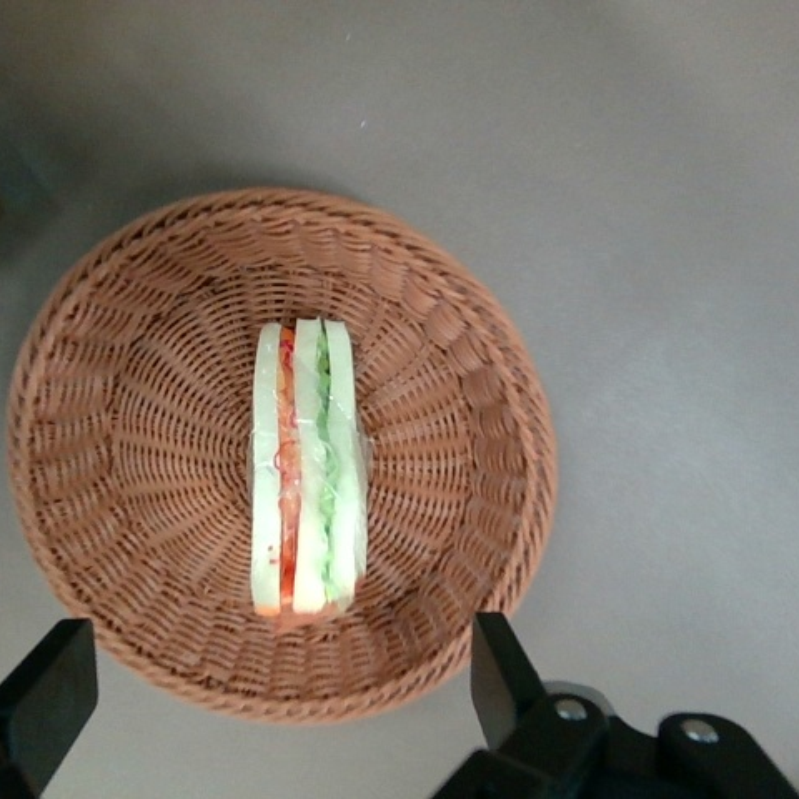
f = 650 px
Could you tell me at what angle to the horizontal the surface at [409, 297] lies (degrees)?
59 degrees

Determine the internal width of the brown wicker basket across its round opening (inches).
11 inches

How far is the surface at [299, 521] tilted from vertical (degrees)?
47 degrees

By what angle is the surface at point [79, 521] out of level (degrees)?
55 degrees

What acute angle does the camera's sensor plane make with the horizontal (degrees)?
12 degrees

